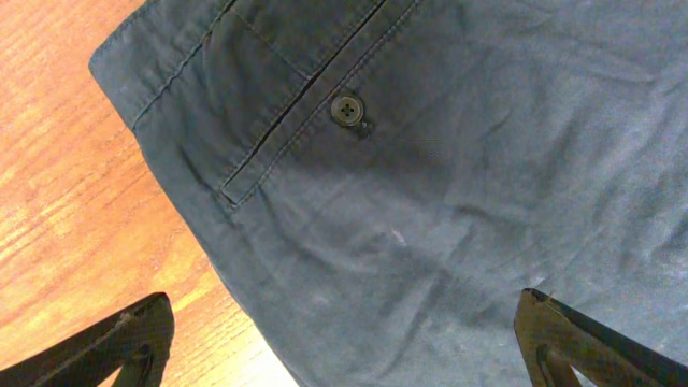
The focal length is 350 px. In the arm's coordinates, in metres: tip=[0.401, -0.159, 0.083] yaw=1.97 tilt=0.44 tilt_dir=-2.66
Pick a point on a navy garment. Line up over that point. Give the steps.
Navy garment: pixel (381, 230)
Where the gripper would land: (347, 266)
Gap right in the image ≈ 0.016 m
Gap up in the image ≈ 0.018 m
Image right, in the arm's axes = (cos(yaw), sin(yaw)) = (cos(1.97), sin(1.97)) = (-0.389, 0.921)
Image up, in the arm's axes = (-sin(yaw), cos(yaw)) = (-0.921, -0.389)
Move = gap right * image right + gap up * image up = 0.016 * (-0.389, 0.921) + 0.018 * (-0.921, -0.389) = (-0.023, 0.008) m
Target = tip + move = (0.401, -0.159) + (-0.023, 0.008) = (0.378, -0.151) m
Length of the move = sqrt((-0.023)^2 + 0.008^2) = 0.024 m
Already lined up (within 0.02 m)? 0.024 >= 0.02, so no
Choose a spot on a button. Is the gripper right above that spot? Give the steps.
Button: pixel (347, 105)
Where the gripper would land: (347, 266)
Gap right in the image ≈ 0.001 m
Gap up in the image ≈ 0.077 m
Image right, in the arm's axes = (cos(yaw), sin(yaw)) = (cos(1.97), sin(1.97)) = (-0.389, 0.921)
Image up, in the arm's axes = (-sin(yaw), cos(yaw)) = (-0.921, -0.389)
Move = gap right * image right + gap up * image up = 0.001 * (-0.389, 0.921) + 0.077 * (-0.921, -0.389) = (-0.071, -0.029) m
Target = tip + move = (0.401, -0.159) + (-0.071, -0.029) = (0.330, -0.188) m
Length of the move = sqrt((-0.071)^2 + (-0.029)^2) = 0.077 m
Lined up (within 0.02 m)? 0.077 >= 0.02, so no
